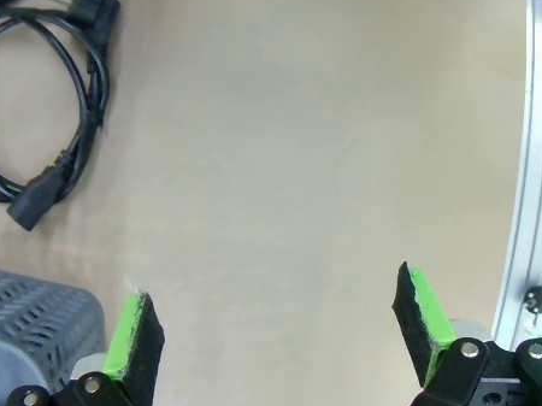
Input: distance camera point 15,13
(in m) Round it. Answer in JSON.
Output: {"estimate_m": 0.25}
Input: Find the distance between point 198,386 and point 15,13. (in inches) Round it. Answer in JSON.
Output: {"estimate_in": 12}
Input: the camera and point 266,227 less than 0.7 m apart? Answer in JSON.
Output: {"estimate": true}
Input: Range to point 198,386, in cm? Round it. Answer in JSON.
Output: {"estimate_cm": 32}
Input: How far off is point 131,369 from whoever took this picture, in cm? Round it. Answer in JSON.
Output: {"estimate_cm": 10}
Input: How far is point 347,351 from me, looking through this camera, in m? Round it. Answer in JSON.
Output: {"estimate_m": 0.32}
